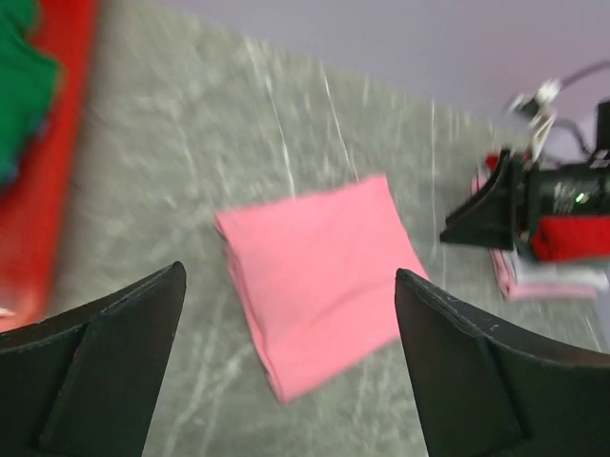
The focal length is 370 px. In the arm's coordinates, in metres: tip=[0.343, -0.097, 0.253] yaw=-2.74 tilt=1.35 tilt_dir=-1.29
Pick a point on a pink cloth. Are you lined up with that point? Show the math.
Pink cloth: pixel (316, 259)
Where the gripper would land if lowered straight down: (175, 346)
Error right in the picture ≈ 0.148 m
Error up in the picture ≈ 0.112 m
Picture right, in the arm's axes = (cos(yaw), sin(yaw)) = (cos(-2.74), sin(-2.74)) = (-0.920, -0.391)
Picture up, in the arm's axes = (-sin(yaw), cos(yaw)) = (0.391, -0.920)
Move = error right * picture right + error up * picture up = 0.148 * (-0.920, -0.391) + 0.112 * (0.391, -0.920) = (-0.092, -0.161) m
New position = tip + move = (0.343, -0.097) + (-0.092, -0.161) = (0.251, -0.258) m
Length of the move = sqrt((-0.092)^2 + (-0.161)^2) = 0.185 m
Lined up (within 0.02 m)? 0.185 >= 0.02, so no
